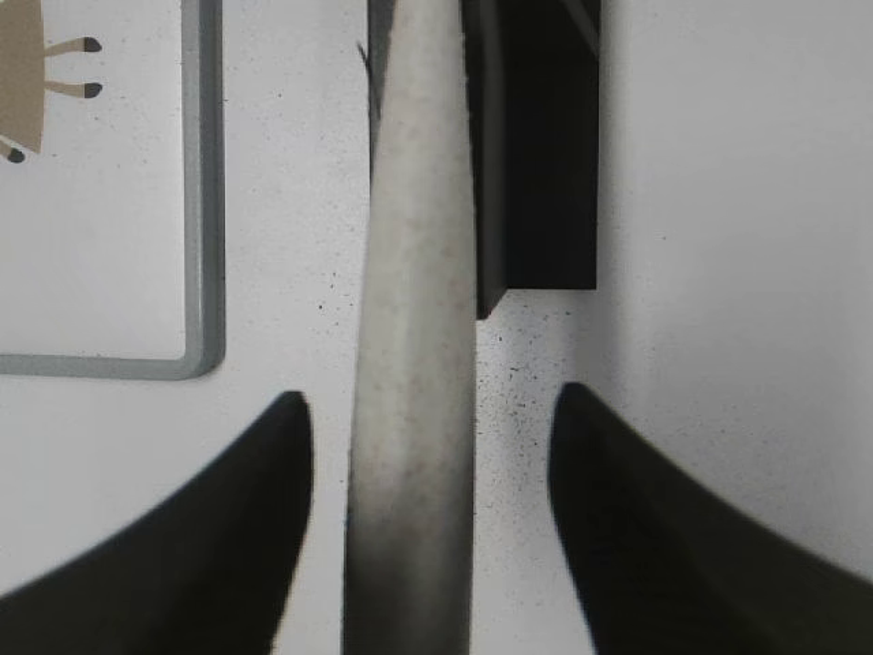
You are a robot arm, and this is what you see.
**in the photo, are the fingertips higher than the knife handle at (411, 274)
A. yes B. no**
B

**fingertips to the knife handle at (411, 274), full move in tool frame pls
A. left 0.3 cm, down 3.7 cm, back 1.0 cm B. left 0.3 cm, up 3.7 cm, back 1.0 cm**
B

